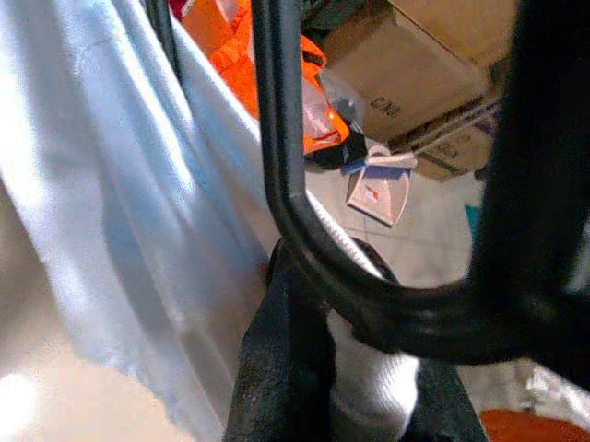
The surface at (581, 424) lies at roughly seventy-nine centimetres from the camera.
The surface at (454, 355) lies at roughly six centimetres from the camera.
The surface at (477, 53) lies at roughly one hundred two centimetres from the camera.
